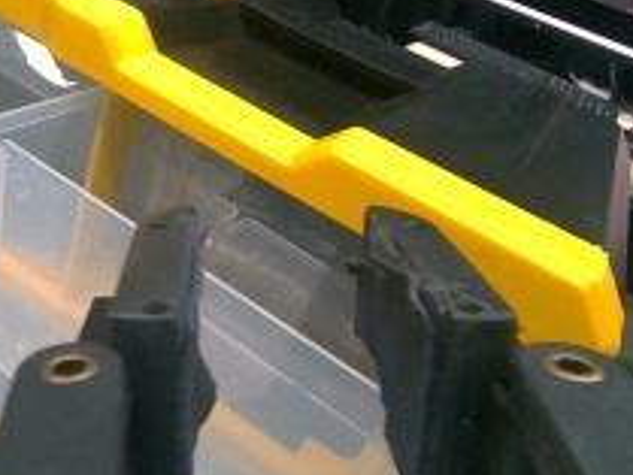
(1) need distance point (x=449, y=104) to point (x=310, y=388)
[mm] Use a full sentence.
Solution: The estimated distance from point (x=310, y=388) to point (x=449, y=104) is 105 mm.
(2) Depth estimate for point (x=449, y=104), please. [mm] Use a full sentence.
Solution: Measured from the camera, point (x=449, y=104) is 201 mm away.
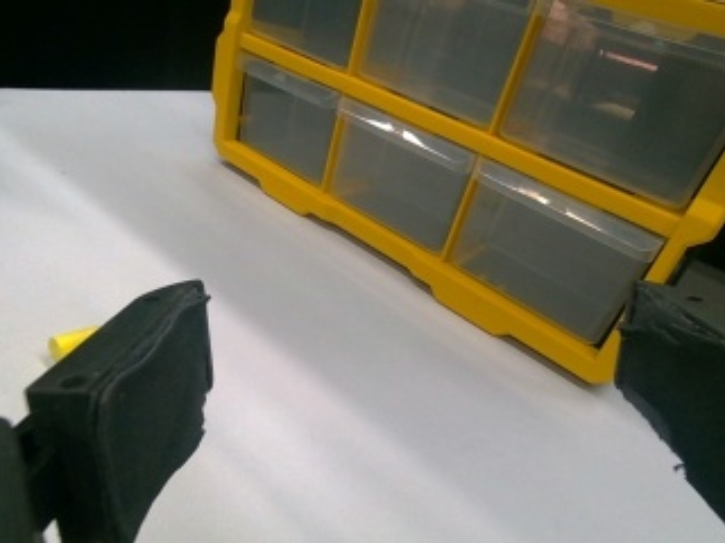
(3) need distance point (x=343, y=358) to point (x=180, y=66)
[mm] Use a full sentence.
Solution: The estimated distance from point (x=180, y=66) to point (x=343, y=358) is 1024 mm.
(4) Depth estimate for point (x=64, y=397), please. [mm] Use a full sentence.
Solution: Measured from the camera, point (x=64, y=397) is 61 mm away.
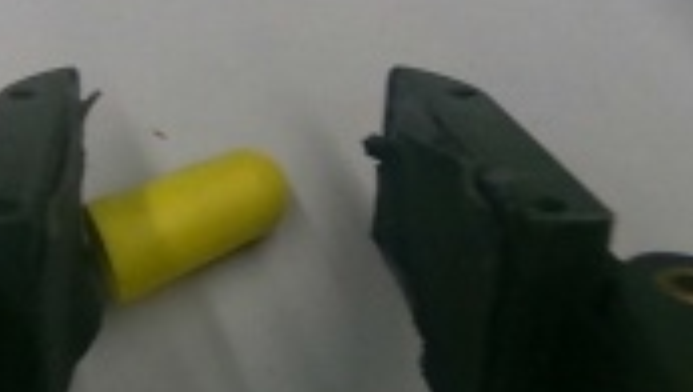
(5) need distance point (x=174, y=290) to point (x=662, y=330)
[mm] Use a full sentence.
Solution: The estimated distance from point (x=662, y=330) to point (x=174, y=290) is 57 mm.
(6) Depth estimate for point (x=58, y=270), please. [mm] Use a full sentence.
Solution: Measured from the camera, point (x=58, y=270) is 72 mm away.
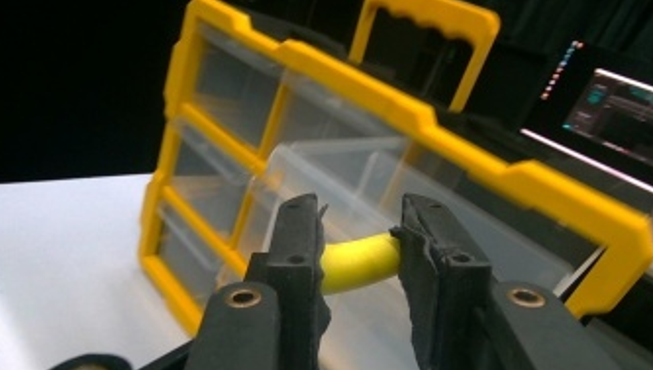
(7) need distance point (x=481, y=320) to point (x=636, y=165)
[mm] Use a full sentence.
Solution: The estimated distance from point (x=636, y=165) to point (x=481, y=320) is 1577 mm.
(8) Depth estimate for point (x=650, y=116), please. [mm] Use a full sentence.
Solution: Measured from the camera, point (x=650, y=116) is 1307 mm away.
